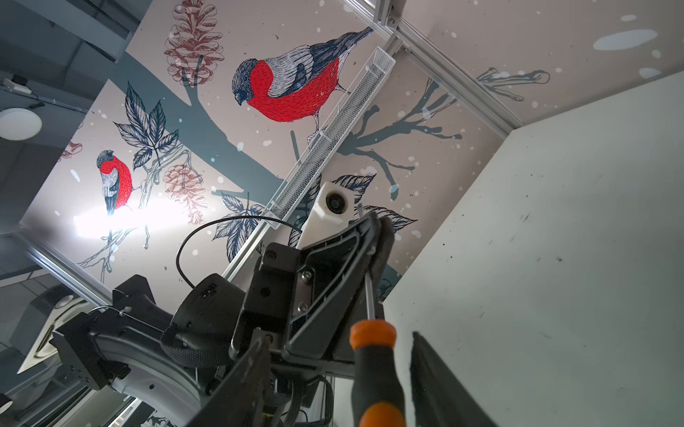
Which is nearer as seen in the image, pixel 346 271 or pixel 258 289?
pixel 346 271

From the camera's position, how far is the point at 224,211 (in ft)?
2.237

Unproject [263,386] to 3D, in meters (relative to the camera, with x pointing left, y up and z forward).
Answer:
(0.027, -0.059, 0.085)

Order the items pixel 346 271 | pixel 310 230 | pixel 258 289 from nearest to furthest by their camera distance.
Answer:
pixel 346 271 < pixel 258 289 < pixel 310 230

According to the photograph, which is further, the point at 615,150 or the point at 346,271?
the point at 615,150

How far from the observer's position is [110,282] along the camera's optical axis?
70.6cm

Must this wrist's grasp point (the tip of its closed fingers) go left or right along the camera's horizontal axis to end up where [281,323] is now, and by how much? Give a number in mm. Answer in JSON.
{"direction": "left", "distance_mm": 37}

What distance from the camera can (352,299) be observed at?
123 mm

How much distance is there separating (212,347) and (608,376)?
0.996 ft

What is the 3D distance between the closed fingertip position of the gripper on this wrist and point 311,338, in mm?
36

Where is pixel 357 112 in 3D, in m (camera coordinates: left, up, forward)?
(-0.042, 0.222, 0.586)

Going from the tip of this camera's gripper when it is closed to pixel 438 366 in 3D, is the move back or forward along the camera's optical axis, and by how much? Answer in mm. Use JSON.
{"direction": "back", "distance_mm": 19}

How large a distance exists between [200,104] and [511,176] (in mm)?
770

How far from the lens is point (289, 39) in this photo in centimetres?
63.7

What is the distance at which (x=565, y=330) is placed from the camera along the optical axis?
0.225m

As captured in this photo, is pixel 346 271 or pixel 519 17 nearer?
pixel 346 271

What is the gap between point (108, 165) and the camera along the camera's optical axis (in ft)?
2.228

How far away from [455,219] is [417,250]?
156 mm

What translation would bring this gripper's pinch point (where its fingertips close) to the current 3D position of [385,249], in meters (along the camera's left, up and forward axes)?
(-0.022, 0.032, 0.021)

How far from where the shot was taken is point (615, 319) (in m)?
0.198

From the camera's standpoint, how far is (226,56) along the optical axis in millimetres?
646

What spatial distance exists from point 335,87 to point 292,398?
2.100 feet

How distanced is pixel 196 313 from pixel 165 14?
80.3 centimetres

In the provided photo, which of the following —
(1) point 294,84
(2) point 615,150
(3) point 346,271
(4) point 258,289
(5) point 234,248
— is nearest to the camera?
(3) point 346,271

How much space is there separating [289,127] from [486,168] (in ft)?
1.663

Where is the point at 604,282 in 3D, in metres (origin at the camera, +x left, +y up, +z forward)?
(-0.244, -0.063, 0.221)

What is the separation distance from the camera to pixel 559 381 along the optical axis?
20.5 cm
